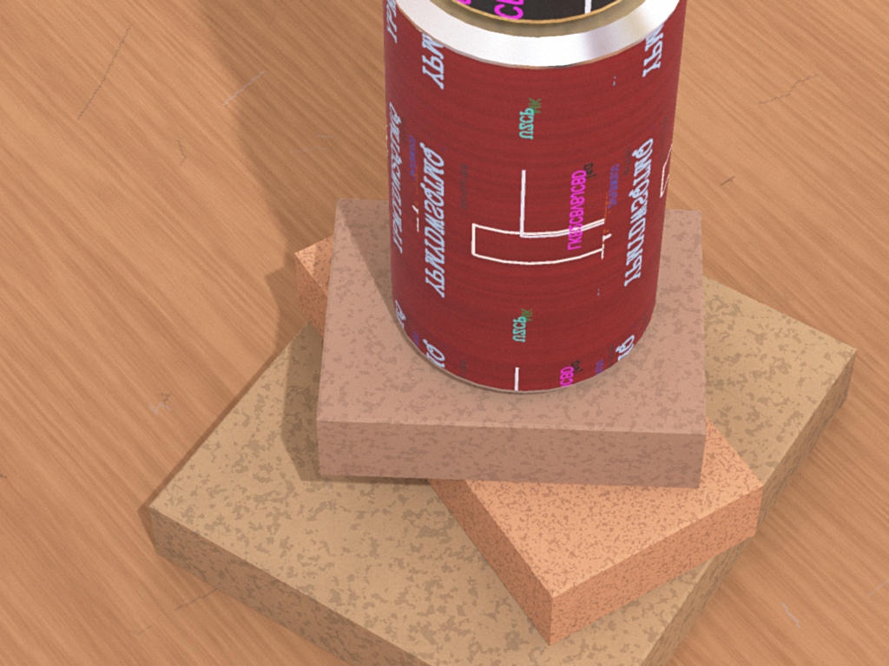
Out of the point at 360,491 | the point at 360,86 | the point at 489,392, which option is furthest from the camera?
the point at 360,86

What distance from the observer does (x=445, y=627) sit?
62.3 cm

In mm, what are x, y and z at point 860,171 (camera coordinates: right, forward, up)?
(125, 748, 49)

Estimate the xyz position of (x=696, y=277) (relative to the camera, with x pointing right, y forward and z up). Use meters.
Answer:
(0.064, 0.628, 0.014)

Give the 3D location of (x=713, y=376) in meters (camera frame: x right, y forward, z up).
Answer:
(0.072, 0.670, -0.012)

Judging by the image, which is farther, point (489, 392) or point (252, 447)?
point (252, 447)

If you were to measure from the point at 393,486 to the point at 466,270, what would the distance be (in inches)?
3.85

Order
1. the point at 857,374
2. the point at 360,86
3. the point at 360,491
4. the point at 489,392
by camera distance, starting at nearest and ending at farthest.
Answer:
the point at 489,392 < the point at 360,491 < the point at 857,374 < the point at 360,86

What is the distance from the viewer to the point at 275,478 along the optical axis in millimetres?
651

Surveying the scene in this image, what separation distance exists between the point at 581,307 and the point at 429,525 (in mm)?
91

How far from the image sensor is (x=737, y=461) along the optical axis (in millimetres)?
624

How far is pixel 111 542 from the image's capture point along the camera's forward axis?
66.8 cm

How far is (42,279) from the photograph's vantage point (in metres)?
0.723

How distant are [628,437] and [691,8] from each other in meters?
0.230

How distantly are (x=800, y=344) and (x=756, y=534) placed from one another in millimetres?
53

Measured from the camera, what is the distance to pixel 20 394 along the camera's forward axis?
27.49 inches

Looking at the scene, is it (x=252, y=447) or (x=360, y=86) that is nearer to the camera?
(x=252, y=447)

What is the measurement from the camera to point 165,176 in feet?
2.452

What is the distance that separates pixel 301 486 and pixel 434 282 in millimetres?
93

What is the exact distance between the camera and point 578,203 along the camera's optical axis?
1.798ft

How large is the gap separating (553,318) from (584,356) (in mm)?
20

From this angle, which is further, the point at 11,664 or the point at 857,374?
the point at 857,374

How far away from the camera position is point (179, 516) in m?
0.643
